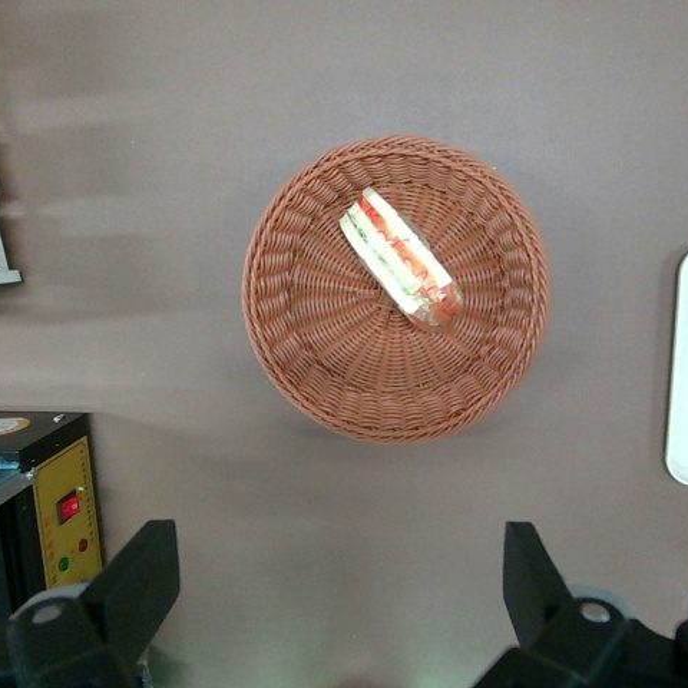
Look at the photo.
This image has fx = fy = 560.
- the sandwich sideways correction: 27 millimetres to the right
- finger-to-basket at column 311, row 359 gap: 429 millimetres
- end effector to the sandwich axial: 325 millimetres
